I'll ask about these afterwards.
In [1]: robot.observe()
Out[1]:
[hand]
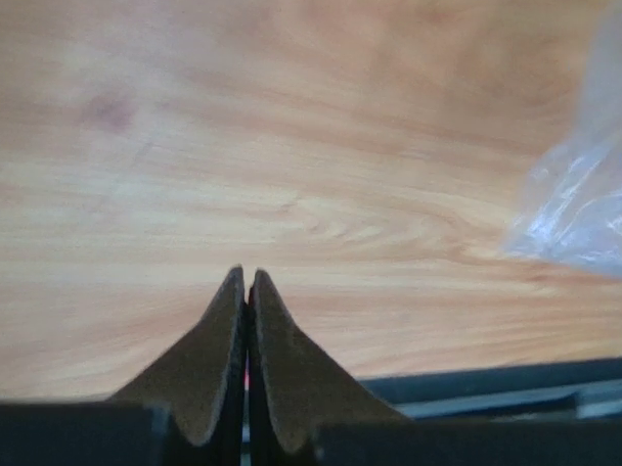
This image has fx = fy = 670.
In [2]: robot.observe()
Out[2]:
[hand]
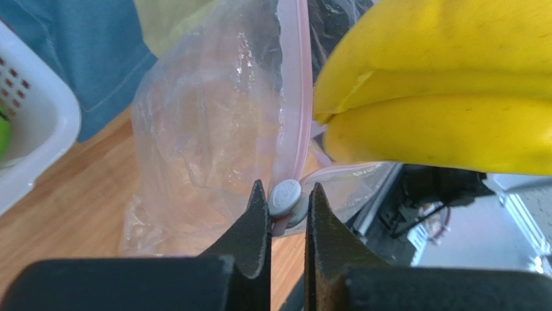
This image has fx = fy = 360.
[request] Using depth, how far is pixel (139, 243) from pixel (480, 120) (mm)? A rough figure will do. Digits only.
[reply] 333
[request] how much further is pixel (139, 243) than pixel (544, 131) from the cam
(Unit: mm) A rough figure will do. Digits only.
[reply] 262
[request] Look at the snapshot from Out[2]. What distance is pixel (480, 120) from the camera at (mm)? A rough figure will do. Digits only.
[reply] 111
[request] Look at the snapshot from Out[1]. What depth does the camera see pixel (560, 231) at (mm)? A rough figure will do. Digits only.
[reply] 362
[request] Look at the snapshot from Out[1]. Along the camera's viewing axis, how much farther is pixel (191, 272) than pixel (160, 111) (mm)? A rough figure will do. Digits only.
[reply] 38
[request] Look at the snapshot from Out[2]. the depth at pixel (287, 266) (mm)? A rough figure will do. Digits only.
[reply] 79
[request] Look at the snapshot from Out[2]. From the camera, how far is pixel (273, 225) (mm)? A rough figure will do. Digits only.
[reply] 100
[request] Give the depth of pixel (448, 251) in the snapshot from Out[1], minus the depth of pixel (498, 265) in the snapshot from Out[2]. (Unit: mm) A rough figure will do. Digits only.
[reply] -426
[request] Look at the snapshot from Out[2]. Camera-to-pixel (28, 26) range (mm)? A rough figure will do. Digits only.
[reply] 271
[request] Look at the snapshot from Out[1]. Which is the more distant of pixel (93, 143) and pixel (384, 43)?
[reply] pixel (384, 43)
